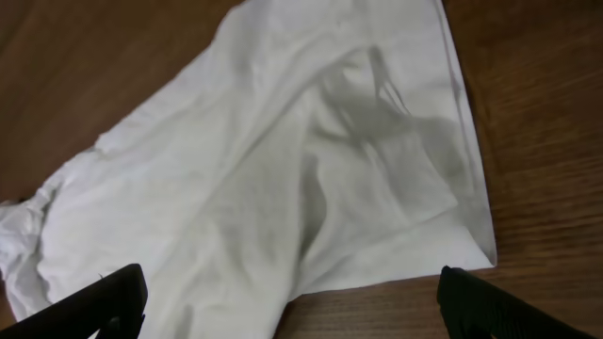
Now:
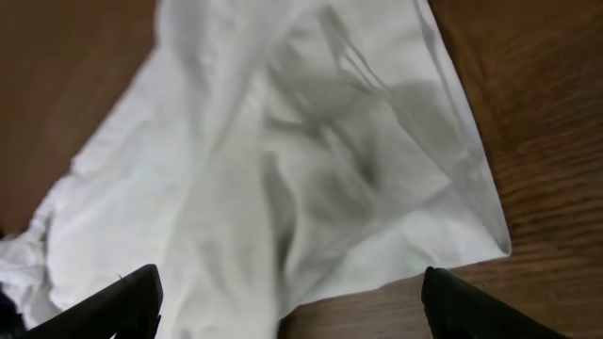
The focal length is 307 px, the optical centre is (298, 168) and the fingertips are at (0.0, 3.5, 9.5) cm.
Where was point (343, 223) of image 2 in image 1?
[367, 224]
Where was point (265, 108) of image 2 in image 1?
[313, 118]
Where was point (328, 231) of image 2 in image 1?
[352, 229]
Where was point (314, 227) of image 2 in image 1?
[341, 223]
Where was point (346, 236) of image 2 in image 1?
[366, 235]
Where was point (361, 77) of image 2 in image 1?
[395, 107]
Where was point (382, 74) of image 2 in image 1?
[411, 108]
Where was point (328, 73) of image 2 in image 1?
[369, 100]
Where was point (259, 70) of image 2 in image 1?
[312, 87]
